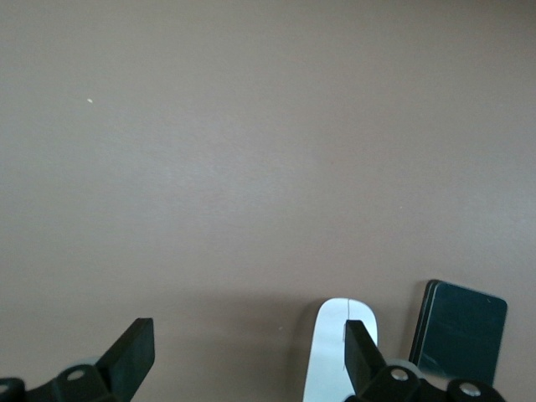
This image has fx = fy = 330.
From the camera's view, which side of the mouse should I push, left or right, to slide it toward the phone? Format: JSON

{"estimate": "left"}

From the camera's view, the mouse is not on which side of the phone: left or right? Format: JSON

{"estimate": "right"}

